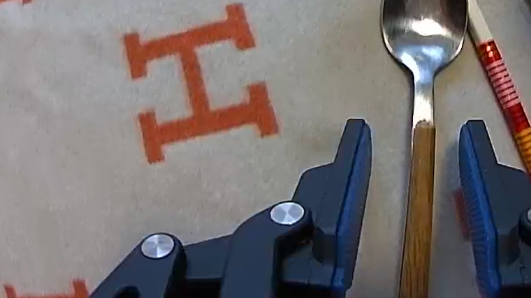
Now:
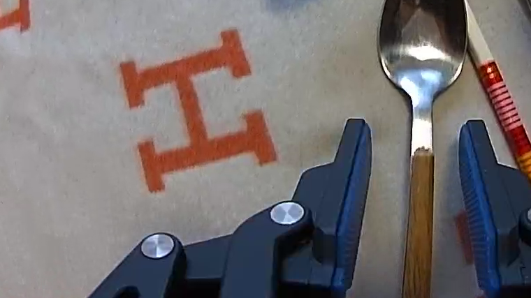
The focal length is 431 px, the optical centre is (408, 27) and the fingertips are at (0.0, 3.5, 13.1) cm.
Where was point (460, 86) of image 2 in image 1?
[461, 62]
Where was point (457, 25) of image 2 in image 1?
[459, 3]
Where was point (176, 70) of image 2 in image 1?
[180, 42]
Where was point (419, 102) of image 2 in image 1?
[421, 78]
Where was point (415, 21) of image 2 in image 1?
out of view
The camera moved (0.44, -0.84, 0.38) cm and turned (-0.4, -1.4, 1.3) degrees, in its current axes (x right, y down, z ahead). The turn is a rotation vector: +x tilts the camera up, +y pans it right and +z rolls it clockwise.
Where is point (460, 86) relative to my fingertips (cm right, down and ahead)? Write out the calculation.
Match in image 1: (461, 62)
Lens distortion: small
With the camera's turn undone = (461, 62) rotated by (0.4, 1.4, -1.3) degrees = (472, 58)
Parallax in y = 58 - 86 = -28 px
Pixels from centre = 58 - 27 = 31 px
Depth = (focal length × move down - pixels from centre × move ahead) / parallax = (431 × (-0.84) - 31 × 0.38) / (-28) = (-362.04 - 11.78) / (-28) = -373.82 / (-28) = 13.4 cm
Right of the camera = (x - centre x) × depth / focal length = (460 - 408) × 13.4 / 431 = 1.6 cm
Down from the camera = (y - centre y) × depth / focal length = (86 - 27) × 13.4 / 431 = 1.8 cm
Offset = (right, down, depth) - fingertips = (1.6, 1.8, 13.4) - (0.0, 3.5, 13.1) = (1.6, -1.7, 0.3) cm
Between the fingers? maybe
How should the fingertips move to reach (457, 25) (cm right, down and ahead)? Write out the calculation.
Match in image 1: (459, 3)
Lens distortion: small
With the camera's turn undone = (459, 3) rotated by (0.4, 1.4, -1.3) degrees = (469, -1)
Parallax in y = -1 - 25 = -26 px
Pixels from centre = -1 - 27 = -28 px
Depth = (focal length × move down - pixels from centre × move ahead) / parallax = (431 × (-0.84) - (-28) × 0.38) / (-26) = (-362.04 - (-10.64)) / (-26) = -351.4 / (-26) = 13.5 cm
Right of the camera = (x - centre x) × depth / focal length = (457 - 408) × 13.5 / 431 = 1.5 cm
Down from the camera = (y - centre y) × depth / focal length = (25 - 27) × 13.5 / 431 = -0.1 cm
Offset = (right, down, depth) - fingertips = (1.5, -0.1, 13.5) - (0.0, 3.5, 13.1) = (1.5, -3.6, 0.4) cm
Between the fingers? no
